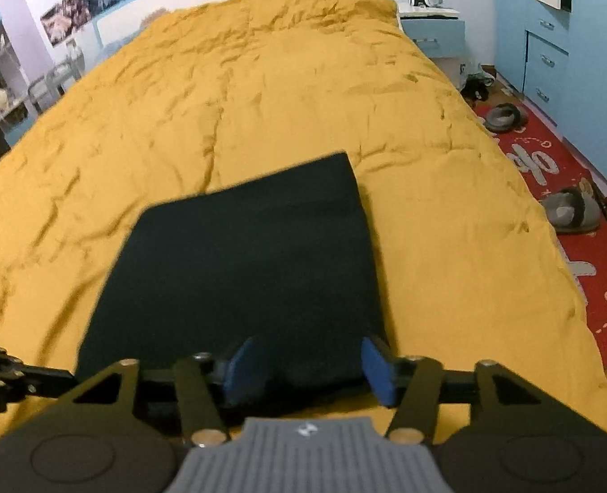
Prompt: The point at [501, 59] is how far from the camera, in metres?
Response: 1.434 m

Prompt: When you look at this picture and think about how far things are from the camera, which would you say is nearer, the point at [484, 109] or the point at [112, 333]?
Response: The point at [112, 333]

Prompt: The point at [495, 327] — depth, in metres?
Response: 0.186 m

Prompt: Is the point at [349, 281] nearer the camera than the point at [211, 262] is? (Y/N)
Response: Y

Prompt: Give me the depth of the point at [531, 261]. In metres, please.
Response: 0.225 m

Prompt: I need the actual distance from the point at [211, 262] to the point at [531, 261], not the on-screen one. In metres, please.
Response: 0.245 m

Prompt: The point at [484, 109] to the point at [112, 333], how far, in metres?
Response: 1.716 m

